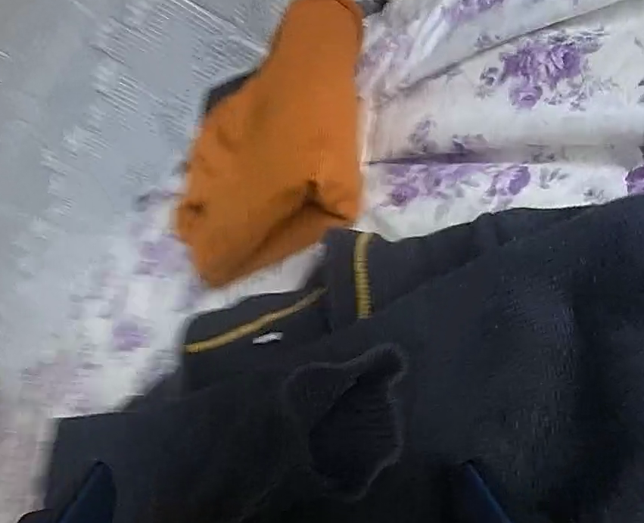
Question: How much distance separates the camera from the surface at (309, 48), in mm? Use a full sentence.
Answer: Relative to the camera, the surface at (309, 48) sits at a depth of 281 millimetres.

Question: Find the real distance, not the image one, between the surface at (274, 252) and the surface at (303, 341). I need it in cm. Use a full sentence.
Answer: The actual distance between the surface at (274, 252) and the surface at (303, 341) is close to 8 centimetres.

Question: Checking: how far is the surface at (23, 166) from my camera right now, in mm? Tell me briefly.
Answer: The surface at (23, 166) is at a depth of 634 millimetres.

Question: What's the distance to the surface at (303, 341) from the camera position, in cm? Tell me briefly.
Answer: The surface at (303, 341) is at a depth of 22 centimetres.

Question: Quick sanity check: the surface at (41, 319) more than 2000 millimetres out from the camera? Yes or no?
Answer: no

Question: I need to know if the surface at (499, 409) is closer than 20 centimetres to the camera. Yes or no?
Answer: yes

